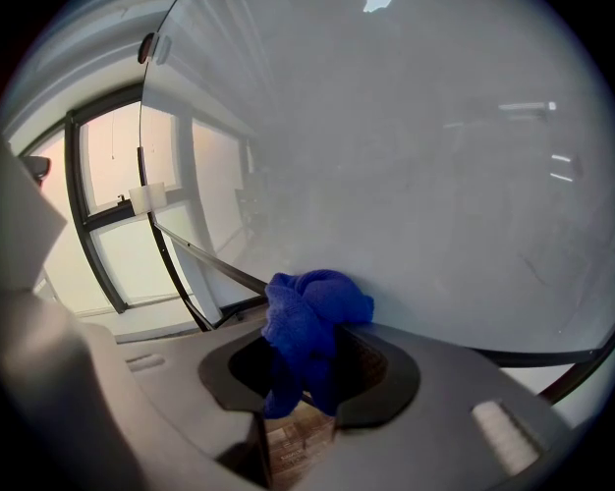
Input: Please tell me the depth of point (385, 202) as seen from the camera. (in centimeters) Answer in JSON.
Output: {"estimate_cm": 6.5}
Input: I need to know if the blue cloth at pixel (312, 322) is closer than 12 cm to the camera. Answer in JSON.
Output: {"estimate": true}
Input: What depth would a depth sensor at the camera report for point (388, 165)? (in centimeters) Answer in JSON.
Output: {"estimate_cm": 5.7}
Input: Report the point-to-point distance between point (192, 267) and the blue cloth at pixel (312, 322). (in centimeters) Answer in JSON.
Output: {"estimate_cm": 101.9}
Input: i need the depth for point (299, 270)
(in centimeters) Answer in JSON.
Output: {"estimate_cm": 11.7}
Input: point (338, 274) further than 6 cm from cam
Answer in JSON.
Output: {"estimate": true}
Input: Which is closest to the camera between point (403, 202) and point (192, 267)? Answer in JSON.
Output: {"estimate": "point (403, 202)"}
